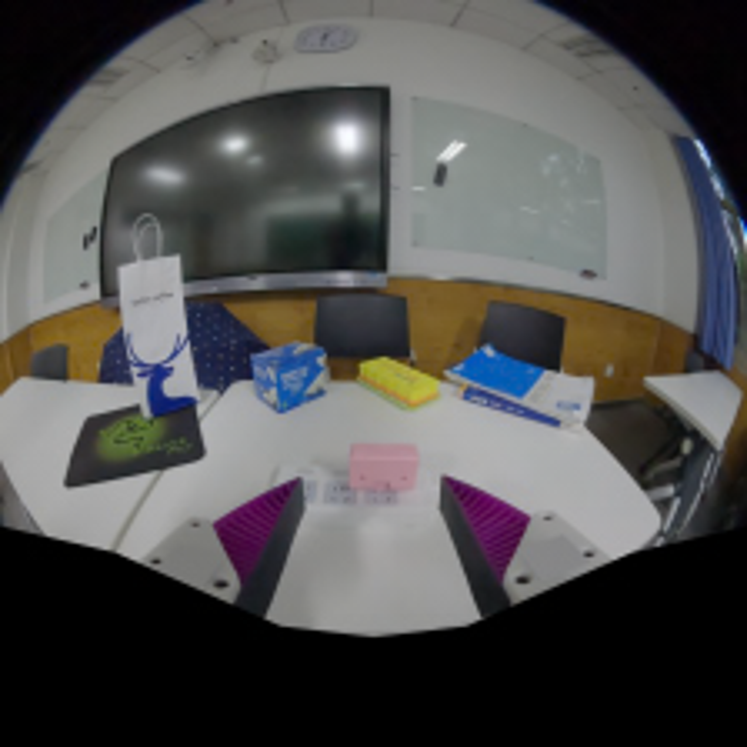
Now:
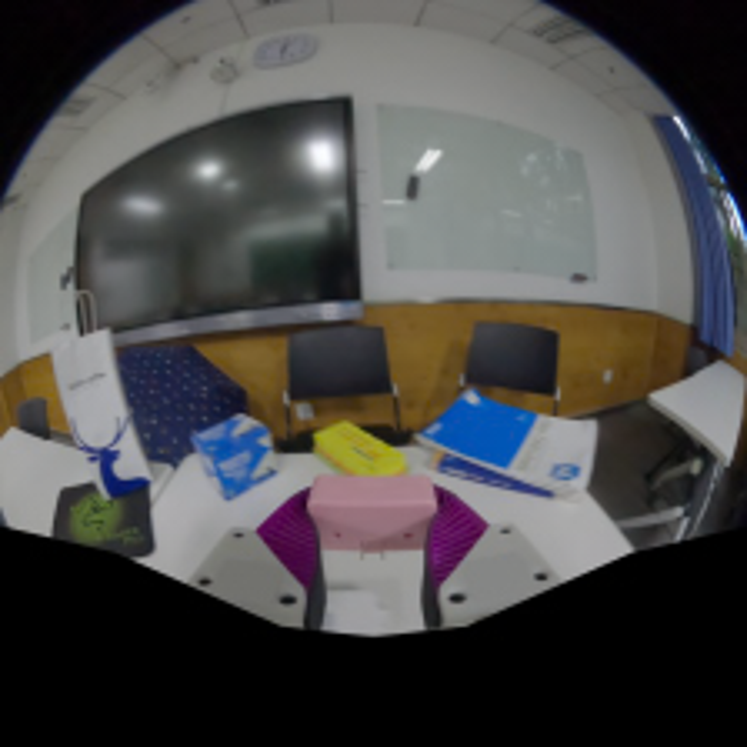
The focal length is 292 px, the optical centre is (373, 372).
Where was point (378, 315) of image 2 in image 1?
[400, 286]
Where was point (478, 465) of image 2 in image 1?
[496, 395]
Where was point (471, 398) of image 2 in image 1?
[489, 351]
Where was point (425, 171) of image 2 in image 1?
[447, 161]
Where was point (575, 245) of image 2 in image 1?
[586, 242]
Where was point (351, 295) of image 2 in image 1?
[377, 266]
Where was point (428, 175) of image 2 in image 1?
[451, 164]
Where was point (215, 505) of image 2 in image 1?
[267, 417]
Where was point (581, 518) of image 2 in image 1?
[583, 445]
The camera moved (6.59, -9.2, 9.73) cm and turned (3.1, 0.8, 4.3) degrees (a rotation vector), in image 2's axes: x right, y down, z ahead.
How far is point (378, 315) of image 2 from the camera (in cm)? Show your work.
Same point in image 1: (400, 286)
Lens distortion: small
Without the rotation = (400, 286) rotated by (-3.1, -0.8, -4.3) degrees = (390, 301)
Parallax in y = 301 − 315 = -14 px
Pixels from centre = 301 − 372 = -71 px
Depth = (focal length × move down − pixels from centre × move ahead) ÷ parallax = (292 × (-9.2) − (-71) × 9.73) ÷ (-14) = (-2686.4 − (-690.83)) ÷ (-14) = -1995.57 ÷ (-14) = 142.5 cm
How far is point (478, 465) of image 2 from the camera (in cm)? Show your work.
Same point in image 1: (496, 395)
Lens distortion: too large to triangulate
Estimated depth ≈ 43.0 cm
